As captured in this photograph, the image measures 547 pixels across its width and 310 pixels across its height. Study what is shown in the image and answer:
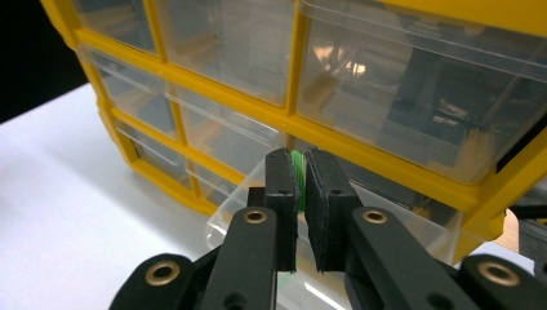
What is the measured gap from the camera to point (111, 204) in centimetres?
38.0

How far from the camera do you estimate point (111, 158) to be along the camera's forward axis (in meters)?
0.438

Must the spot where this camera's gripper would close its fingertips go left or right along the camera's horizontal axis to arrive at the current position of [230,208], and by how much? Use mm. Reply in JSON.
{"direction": "left", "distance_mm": 33}

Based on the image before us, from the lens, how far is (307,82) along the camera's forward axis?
0.549ft

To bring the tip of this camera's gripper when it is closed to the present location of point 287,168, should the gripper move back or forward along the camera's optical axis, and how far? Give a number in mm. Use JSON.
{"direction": "back", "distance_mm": 22}

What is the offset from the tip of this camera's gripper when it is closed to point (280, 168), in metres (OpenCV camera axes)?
(-0.006, -0.004, -0.022)

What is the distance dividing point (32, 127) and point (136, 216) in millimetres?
289

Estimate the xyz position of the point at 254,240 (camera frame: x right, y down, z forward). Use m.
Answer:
(-0.004, 0.019, 0.063)

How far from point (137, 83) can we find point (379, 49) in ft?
0.686

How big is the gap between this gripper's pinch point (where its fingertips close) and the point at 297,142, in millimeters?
87

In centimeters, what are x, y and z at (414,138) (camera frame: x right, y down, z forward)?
(7.7, -0.9, 15.2)

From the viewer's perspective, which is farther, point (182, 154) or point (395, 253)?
point (182, 154)

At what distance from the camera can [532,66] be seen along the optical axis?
99 millimetres

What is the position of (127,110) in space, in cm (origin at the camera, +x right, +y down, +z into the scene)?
(-16.8, -5.2, 32.2)

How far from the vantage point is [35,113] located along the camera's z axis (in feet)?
1.655

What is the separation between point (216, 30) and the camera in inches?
7.20

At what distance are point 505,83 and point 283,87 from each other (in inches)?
4.36

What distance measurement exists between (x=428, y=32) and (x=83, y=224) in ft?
1.375

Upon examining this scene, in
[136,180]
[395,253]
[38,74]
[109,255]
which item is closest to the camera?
[395,253]

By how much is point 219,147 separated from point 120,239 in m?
0.197

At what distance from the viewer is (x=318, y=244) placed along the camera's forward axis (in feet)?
0.272

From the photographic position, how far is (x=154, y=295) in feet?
0.170

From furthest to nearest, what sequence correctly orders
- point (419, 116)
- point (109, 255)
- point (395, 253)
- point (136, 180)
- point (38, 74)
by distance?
point (38, 74) > point (136, 180) > point (109, 255) > point (419, 116) > point (395, 253)

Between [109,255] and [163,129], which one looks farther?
[109,255]

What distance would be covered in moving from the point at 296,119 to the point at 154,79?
0.136m

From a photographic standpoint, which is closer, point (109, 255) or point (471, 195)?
point (471, 195)

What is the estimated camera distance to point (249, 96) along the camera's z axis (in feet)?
0.658
